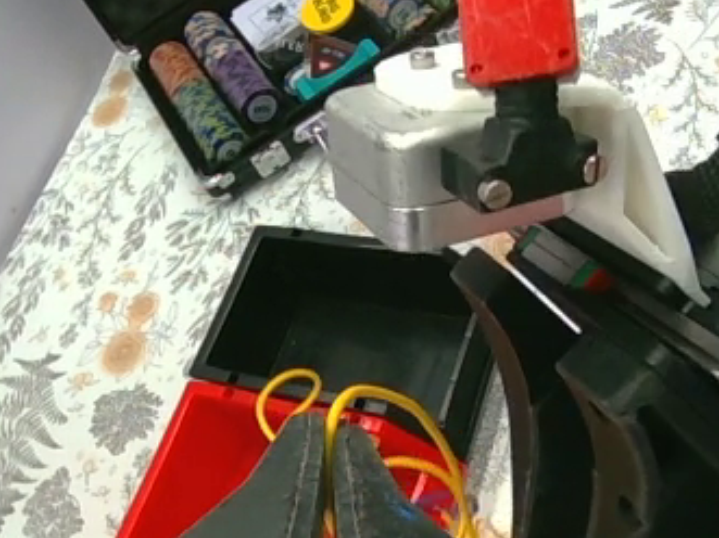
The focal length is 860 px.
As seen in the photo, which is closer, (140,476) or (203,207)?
(140,476)

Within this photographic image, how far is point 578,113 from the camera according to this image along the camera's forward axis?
160mm

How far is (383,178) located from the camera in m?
0.155

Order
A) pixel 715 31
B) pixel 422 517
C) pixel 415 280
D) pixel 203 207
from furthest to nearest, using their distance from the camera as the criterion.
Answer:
pixel 203 207
pixel 715 31
pixel 415 280
pixel 422 517

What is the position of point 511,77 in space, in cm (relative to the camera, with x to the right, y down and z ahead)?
(2.5, -3.2, 14.5)

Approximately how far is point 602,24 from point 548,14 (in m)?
0.607

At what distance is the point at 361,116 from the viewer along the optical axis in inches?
6.44

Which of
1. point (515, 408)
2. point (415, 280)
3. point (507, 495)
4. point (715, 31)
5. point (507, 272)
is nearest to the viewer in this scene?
point (507, 272)

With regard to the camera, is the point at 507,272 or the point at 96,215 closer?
the point at 507,272

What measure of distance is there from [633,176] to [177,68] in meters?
0.668

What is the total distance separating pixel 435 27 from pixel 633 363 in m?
0.580

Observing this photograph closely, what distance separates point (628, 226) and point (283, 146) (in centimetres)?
55.4

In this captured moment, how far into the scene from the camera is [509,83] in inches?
5.85

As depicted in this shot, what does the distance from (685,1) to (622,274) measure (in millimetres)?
581

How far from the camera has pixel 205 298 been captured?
2.239ft

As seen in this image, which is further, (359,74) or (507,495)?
(359,74)

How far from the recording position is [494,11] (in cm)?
14.1

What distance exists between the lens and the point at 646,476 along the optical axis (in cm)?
18.1

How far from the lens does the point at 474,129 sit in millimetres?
154

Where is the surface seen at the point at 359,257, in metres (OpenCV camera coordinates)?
(0.000, -0.007, 0.566)

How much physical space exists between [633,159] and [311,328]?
47.1cm

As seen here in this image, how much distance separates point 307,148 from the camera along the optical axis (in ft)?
2.361

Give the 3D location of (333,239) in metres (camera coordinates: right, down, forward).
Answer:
(-0.017, -0.019, 0.567)
